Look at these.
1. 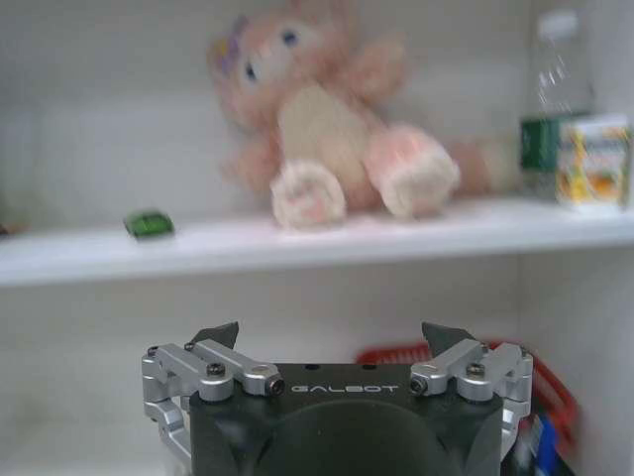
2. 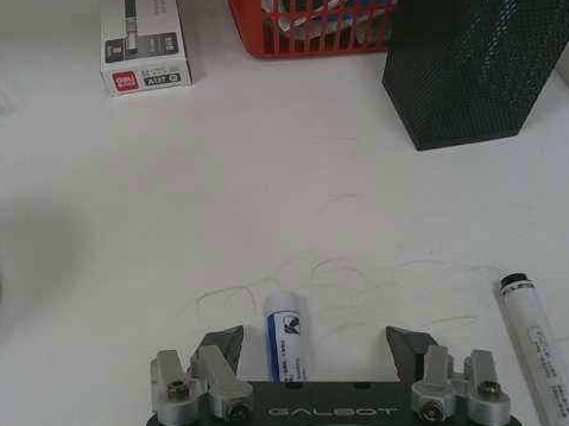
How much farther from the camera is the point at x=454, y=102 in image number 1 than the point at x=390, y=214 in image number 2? 25.7 centimetres
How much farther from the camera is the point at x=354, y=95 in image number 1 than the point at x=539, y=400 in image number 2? 23.4 centimetres
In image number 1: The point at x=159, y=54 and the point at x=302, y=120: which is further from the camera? The point at x=159, y=54
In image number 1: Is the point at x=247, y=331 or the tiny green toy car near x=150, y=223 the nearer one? The tiny green toy car near x=150, y=223
